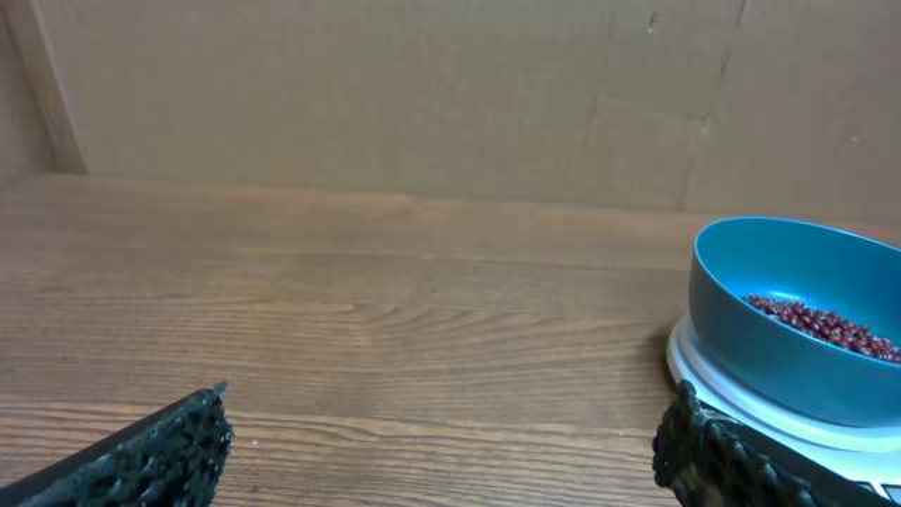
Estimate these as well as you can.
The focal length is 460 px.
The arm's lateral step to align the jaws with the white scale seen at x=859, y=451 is 9.4 inches right.
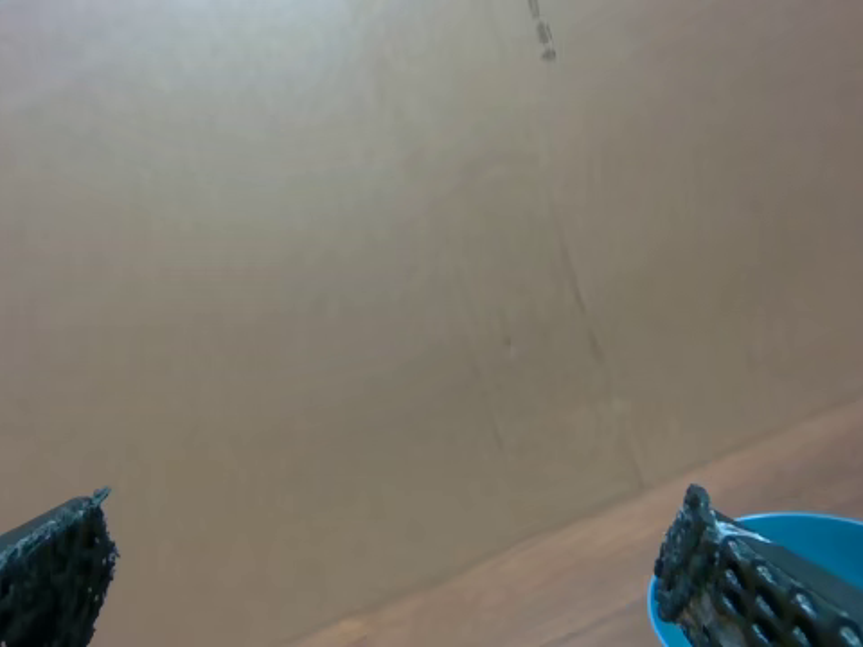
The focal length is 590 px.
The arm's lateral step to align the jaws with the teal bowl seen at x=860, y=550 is 12.0 inches right.
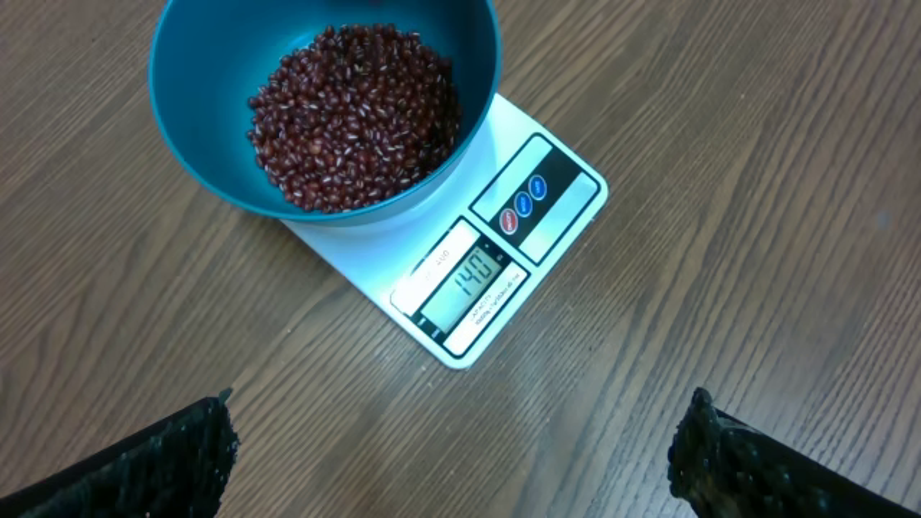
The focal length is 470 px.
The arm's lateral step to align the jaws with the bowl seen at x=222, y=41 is 5.2 inches left.
